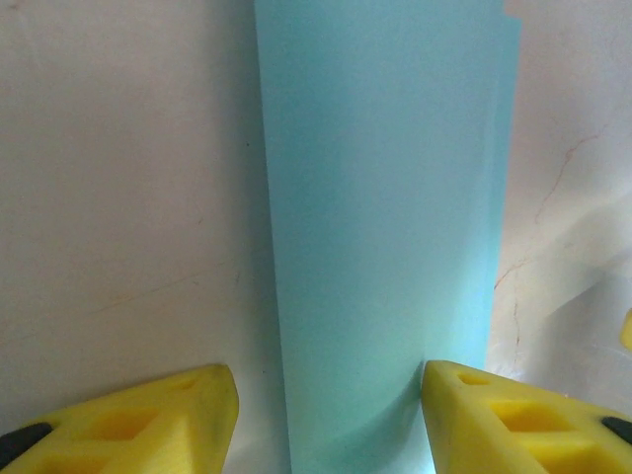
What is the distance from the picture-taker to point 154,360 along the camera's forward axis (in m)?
0.082

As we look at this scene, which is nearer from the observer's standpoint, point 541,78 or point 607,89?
point 541,78

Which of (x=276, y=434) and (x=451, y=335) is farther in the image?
(x=451, y=335)

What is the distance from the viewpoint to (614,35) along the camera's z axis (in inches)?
5.72

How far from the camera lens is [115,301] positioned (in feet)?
0.247

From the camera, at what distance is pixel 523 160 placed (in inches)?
5.25

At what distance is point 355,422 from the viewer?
104 mm

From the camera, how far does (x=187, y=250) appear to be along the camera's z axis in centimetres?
8.0

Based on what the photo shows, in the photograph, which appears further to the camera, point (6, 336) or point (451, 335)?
point (451, 335)

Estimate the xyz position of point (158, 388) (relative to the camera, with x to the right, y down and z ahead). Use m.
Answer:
(-0.032, 0.030, 0.077)

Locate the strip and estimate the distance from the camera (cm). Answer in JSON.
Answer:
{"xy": [380, 227], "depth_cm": 10.0}

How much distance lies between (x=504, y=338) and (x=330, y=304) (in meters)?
0.094

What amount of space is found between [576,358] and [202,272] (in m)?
0.199

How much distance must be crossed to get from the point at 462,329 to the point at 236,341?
0.261 feet

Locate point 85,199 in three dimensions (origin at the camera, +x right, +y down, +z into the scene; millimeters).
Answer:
(-41, -7, 69)

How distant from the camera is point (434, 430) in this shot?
0.085 m

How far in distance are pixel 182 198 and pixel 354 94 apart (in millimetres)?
44

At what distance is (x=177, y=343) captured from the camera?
0.275ft
